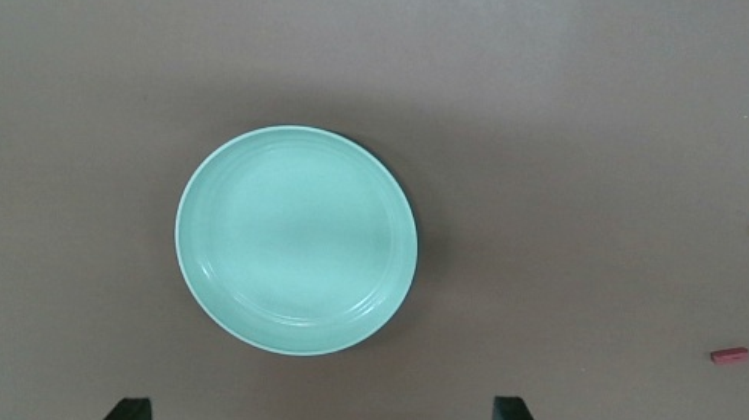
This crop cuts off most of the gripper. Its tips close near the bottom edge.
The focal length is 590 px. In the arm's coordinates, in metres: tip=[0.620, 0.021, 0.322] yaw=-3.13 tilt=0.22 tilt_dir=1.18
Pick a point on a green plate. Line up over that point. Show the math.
Green plate: pixel (297, 234)
Going straight down, the gripper lands at: (382, 148)
Offset right in the image ≈ -0.071 m
Offset up in the image ≈ -0.071 m
Image right, in the arm's axes = (cos(yaw), sin(yaw)) = (cos(-3.13), sin(-3.13)) = (-1.000, -0.012)
Image up, in the arm's axes = (-sin(yaw), cos(yaw)) = (0.012, -1.000)
Move = offset right * image right + offset up * image up = -0.071 * (-1.000, -0.012) + (-0.071) * (0.012, -1.000) = (0.070, 0.072) m
Target = tip + move = (0.620, 0.021) + (0.070, 0.072) = (0.690, 0.093) m
Length of the move = sqrt(0.070^2 + 0.072^2) = 0.100 m
Lined up before the move (within 0.02 m)? 0.100 >= 0.02, so no
